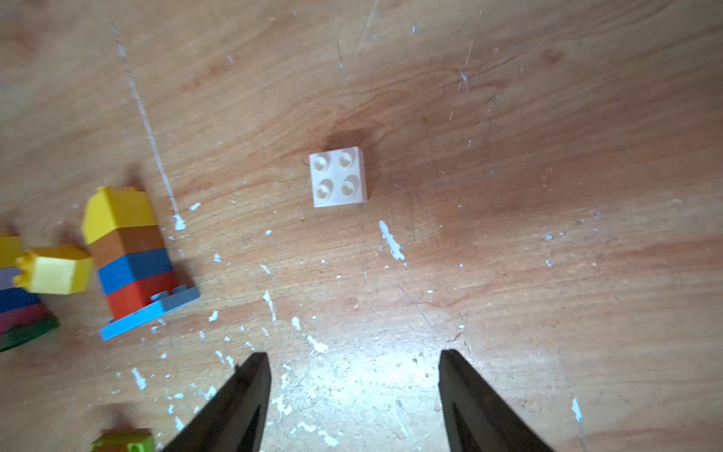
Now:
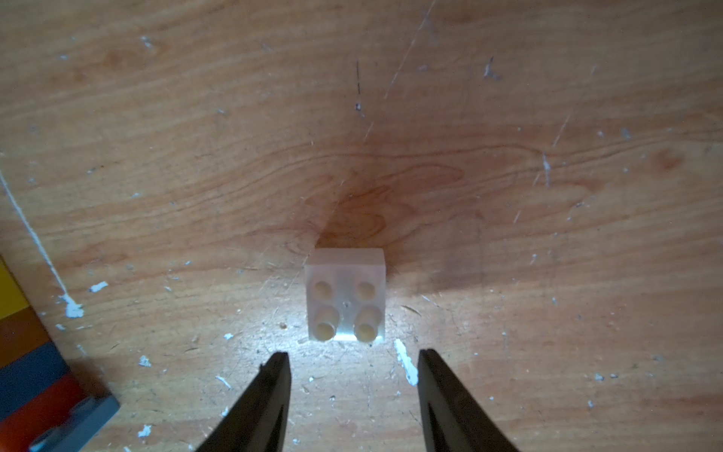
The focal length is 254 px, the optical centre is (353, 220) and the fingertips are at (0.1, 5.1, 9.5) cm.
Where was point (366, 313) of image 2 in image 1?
[348, 181]
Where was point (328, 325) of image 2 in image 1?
[325, 192]
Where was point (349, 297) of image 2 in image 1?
[337, 171]
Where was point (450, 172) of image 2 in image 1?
[400, 94]
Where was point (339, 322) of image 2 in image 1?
[332, 190]
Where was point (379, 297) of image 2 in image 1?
[355, 167]
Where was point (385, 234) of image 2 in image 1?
[363, 142]
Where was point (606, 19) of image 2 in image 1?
out of view
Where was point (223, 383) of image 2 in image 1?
[265, 270]
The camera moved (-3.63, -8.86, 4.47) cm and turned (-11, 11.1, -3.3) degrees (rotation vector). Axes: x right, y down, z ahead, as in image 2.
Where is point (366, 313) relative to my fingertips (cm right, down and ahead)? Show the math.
Same point in image 1: (348, 181)
Lens distortion: small
Corrected for the turn = (348, 181) rotated by (11, -11.1, 3.3) degrees = (300, 126)
Parallax in y = 126 - 313 = -187 px
Pixels from centre = 126 - 220 = -94 px
Depth = (focal length * move down - pixels from centre * move ahead) / parallax = (254 * (-8.86) - (-94) * 4.47) / (-187) = (-2250.44 - (-420.18)) / (-187) = -1830.26 / (-187) = 9.8 cm
Right of the camera ≈ 0.5 cm
Down from the camera ≈ 3.4 cm
Offset = (right, down, depth) - fingertips = (0.5, 3.4, 9.8) - (0.1, 5.1, 9.5) = (0.4, -1.7, 0.3) cm
Would closing now pinch that exact spot? maybe
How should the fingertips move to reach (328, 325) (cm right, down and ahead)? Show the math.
Same point in image 1: (325, 192)
Lens distortion: small
Corrected for the turn = (325, 192) rotated by (11, -11.1, 3.3) degrees = (274, 135)
Parallax in y = 135 - 325 = -190 px
Pixels from centre = 135 - 220 = -85 px
Depth = (focal length * move down - pixels from centre * move ahead) / parallax = (254 * (-8.86) - (-85) * 4.47) / (-190) = (-2250.44 - (-379.95)) / (-190) = -1870.49 / (-190) = 9.8 cm
Right of the camera ≈ -1.0 cm
Down from the camera ≈ 3.8 cm
Offset = (right, down, depth) - fingertips = (-1.0, 3.8, 9.8) - (0.1, 5.1, 9.5) = (-1.1, -1.3, 0.3) cm
Would closing now pinch that exact spot? maybe
